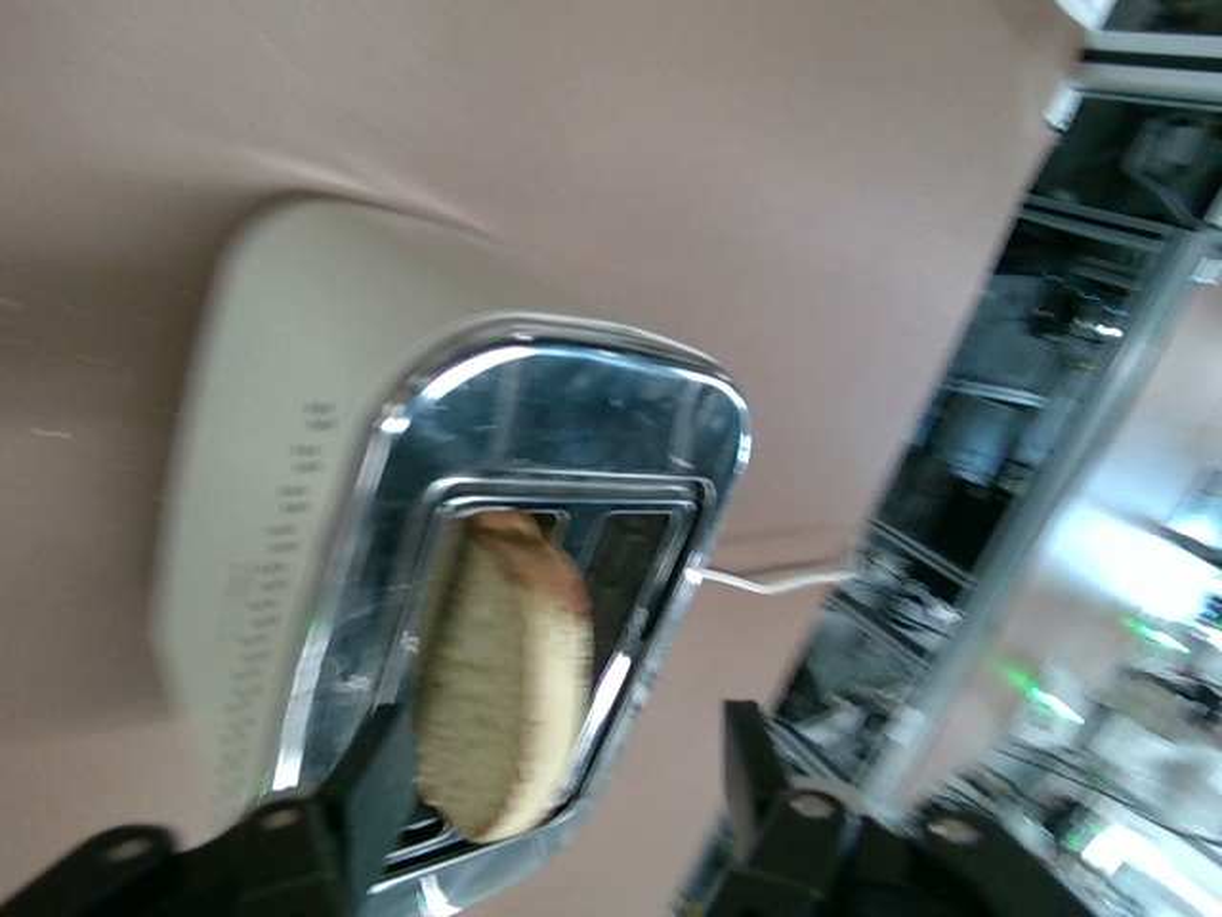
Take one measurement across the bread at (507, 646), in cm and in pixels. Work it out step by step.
True span ≈ 10.7 cm
Edges: (483, 842), (524, 512)
Span in pixels = √((524 - 483)² + (842 - 512)²) = 333 px
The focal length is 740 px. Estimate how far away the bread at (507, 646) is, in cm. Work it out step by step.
Distance = focal length × true span / span in pixels = 740 × 10.7 / 333 = 23.8 cm
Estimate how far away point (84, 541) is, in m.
0.319
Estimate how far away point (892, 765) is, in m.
1.393
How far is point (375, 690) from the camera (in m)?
0.215
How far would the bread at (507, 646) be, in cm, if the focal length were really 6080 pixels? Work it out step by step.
Distance = focal length × true span / span in pixels = 6080 × 10.7 / 333 = 195.4 cm
